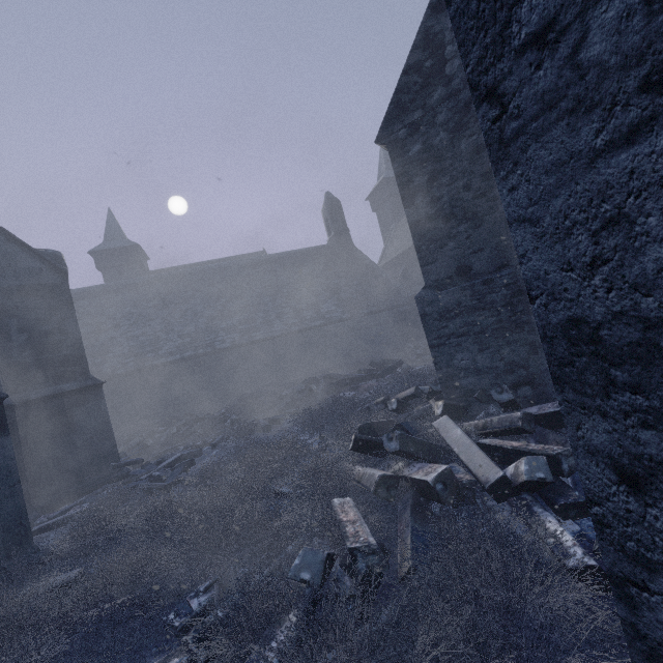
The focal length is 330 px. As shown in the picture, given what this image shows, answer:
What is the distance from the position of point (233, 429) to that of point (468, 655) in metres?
7.75

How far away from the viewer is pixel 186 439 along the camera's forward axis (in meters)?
9.75

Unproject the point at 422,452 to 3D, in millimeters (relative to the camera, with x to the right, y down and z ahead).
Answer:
(991, 1320, 3625)

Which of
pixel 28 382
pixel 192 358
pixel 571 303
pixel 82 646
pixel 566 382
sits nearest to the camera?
pixel 571 303

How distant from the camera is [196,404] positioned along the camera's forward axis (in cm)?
1642

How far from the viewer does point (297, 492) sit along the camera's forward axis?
388 cm

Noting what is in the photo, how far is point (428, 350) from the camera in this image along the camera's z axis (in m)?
14.1

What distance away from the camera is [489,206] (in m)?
4.45

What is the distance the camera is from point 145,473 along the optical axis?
6.94 meters

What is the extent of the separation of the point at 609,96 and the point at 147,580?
13.8 ft

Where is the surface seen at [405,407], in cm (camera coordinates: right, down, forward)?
(140, 144, 627)

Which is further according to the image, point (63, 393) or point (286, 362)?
point (286, 362)

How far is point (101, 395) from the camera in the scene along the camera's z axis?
721cm

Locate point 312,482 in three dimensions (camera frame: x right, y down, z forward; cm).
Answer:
(-23, 181, 399)

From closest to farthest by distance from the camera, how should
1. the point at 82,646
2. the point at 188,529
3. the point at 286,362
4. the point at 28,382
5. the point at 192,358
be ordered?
the point at 82,646, the point at 188,529, the point at 28,382, the point at 192,358, the point at 286,362

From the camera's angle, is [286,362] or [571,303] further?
[286,362]

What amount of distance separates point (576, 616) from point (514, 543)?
66 centimetres

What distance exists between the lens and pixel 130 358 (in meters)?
16.2

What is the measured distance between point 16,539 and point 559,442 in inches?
248

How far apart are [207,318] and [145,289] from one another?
5.95 metres

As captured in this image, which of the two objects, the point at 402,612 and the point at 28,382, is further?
the point at 28,382

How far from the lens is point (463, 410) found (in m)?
4.91

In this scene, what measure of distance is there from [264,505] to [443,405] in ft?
9.07
